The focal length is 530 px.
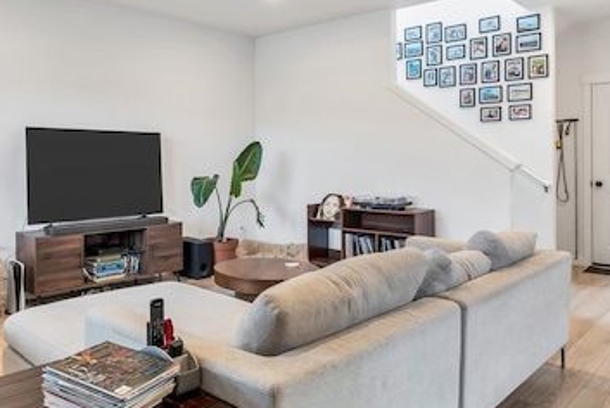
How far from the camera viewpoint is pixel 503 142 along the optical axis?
5354 millimetres

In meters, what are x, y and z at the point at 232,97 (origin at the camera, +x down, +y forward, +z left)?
(-1.20, 5.88, 0.83)

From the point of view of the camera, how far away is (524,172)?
16.0 ft

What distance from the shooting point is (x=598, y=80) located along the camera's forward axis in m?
5.83

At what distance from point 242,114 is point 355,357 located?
4.79 meters

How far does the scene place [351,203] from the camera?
531 cm

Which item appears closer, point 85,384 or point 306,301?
point 85,384

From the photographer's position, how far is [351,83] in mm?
5457

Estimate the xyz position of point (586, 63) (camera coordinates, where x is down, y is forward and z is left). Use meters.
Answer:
(-1.48, 5.90, -2.87)

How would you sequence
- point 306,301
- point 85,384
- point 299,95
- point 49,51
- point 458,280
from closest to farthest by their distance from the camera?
1. point 85,384
2. point 306,301
3. point 458,280
4. point 49,51
5. point 299,95

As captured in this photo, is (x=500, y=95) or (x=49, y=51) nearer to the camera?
(x=49, y=51)

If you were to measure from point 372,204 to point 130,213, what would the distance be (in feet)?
7.27

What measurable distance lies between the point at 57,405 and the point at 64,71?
3728mm

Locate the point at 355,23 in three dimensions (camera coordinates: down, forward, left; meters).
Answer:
(-1.82, 5.35, -0.48)

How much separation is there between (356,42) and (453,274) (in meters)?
3.65

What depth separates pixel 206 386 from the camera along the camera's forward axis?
4.68ft

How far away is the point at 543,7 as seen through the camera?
5.09 metres

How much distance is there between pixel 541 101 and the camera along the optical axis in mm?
5128

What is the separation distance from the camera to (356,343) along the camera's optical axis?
160 cm

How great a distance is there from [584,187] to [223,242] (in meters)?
3.84

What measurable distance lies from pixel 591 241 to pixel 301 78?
3.47 meters

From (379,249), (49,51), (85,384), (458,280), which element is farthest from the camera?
(379,249)

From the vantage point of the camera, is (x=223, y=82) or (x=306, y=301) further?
(x=223, y=82)
